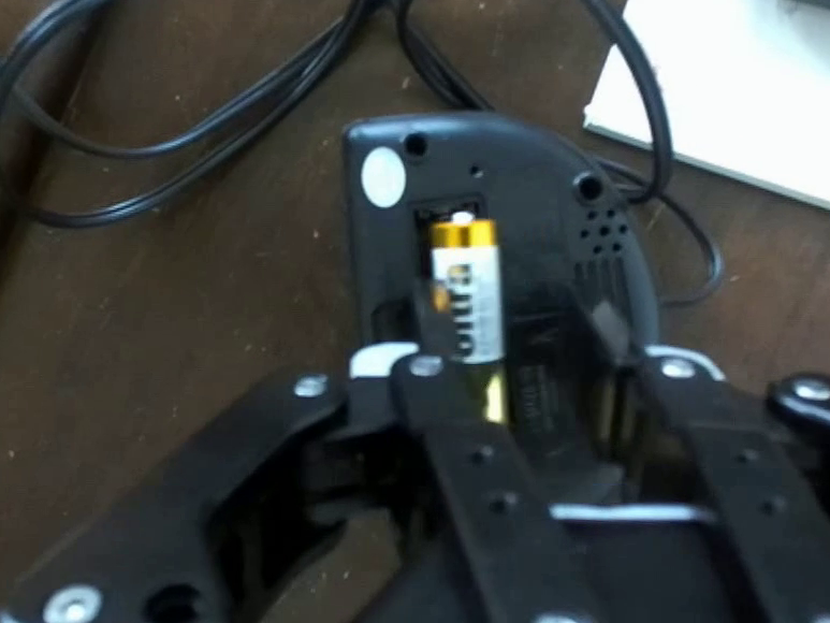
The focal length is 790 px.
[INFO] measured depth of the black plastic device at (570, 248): 6.9 inches
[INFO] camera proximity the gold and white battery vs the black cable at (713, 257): the gold and white battery
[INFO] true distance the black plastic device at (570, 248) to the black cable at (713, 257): 2.3 inches
